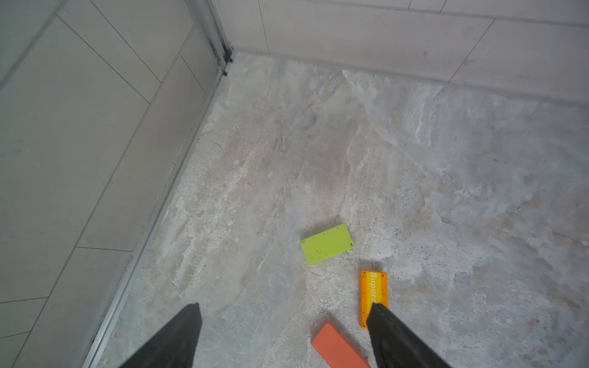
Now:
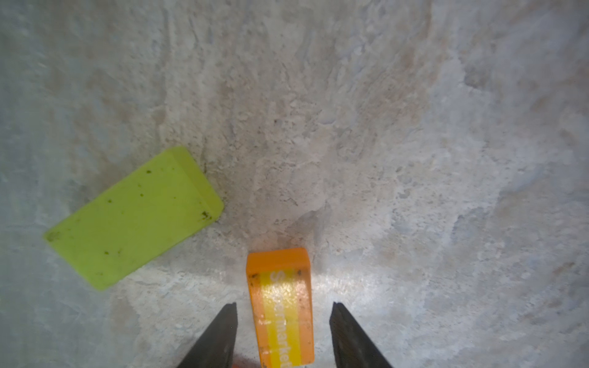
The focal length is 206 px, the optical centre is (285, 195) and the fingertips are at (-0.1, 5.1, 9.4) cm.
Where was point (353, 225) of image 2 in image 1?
[404, 267]
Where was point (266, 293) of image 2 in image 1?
[368, 281]
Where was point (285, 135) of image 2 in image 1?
[376, 227]
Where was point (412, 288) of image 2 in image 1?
[439, 311]
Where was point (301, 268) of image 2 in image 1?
[383, 274]
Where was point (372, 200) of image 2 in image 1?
[412, 258]
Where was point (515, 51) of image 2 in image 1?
[458, 214]
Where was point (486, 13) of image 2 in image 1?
[443, 203]
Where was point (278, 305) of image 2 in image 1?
[373, 290]
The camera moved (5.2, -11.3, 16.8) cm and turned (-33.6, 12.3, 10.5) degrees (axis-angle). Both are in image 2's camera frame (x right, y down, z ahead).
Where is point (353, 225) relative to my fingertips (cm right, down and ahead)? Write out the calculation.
Same point in image 1: (404, 267)
Lens distortion: small, but non-square pixels can throw off triangulation
Depth ≈ 10.3 cm
Right of the camera = (x - centre x) * depth / focal length = (353 - 285) * 10.3 / 206 = 3.4 cm
Down from the camera = (y - centre y) * depth / focal length = (225 - 195) * 10.3 / 206 = 1.5 cm
Offset = (right, down, depth) - fingertips = (3.4, 1.5, 10.3) - (-0.1, 5.1, 9.4) = (3.5, -3.6, 0.9) cm
If I closed now, would that point be between the fingertips? no
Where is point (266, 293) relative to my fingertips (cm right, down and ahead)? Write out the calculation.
Same point in image 1: (368, 281)
Lens distortion: small
Without the rotation = (368, 281) rotated by (33.6, -12.3, -10.5) degrees = (319, 143)
Parallax in y = 143 - 293 = -150 px
Pixels from centre = 143 - 195 = -52 px
Depth = (focal length * move down - pixels from centre * move ahead) / parallax = (206 * (-11.3) - (-52) * 16.8) / (-150) = (-2327.8 - (-873.6)) / (-150) = -1454.2 / (-150) = 9.7 cm
Right of the camera ≈ -0.9 cm
Down from the camera ≈ 4.3 cm
Offset = (right, down, depth) - fingertips = (-0.9, 4.3, 9.7) - (-0.1, 5.1, 9.4) = (-0.8, -0.8, 0.3) cm
If I closed now, would that point be between the fingertips? maybe
